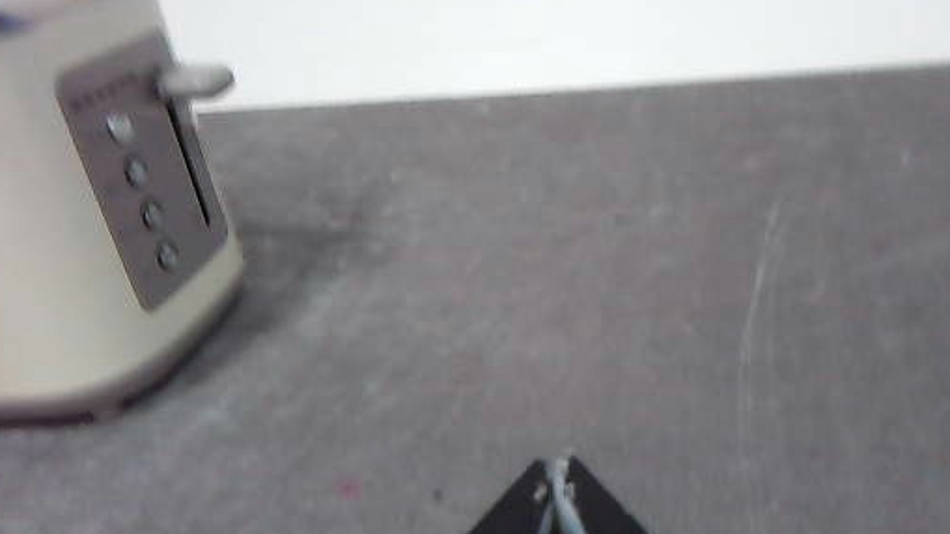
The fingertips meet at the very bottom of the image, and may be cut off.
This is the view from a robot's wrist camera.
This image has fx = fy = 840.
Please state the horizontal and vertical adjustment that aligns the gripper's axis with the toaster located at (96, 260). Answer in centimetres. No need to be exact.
19cm left; 3cm down
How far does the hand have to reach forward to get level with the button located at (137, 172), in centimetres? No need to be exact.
roughly 26cm
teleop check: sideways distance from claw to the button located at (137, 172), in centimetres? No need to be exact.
18cm left
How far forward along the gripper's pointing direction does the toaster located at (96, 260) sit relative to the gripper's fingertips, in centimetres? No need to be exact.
roughly 23cm
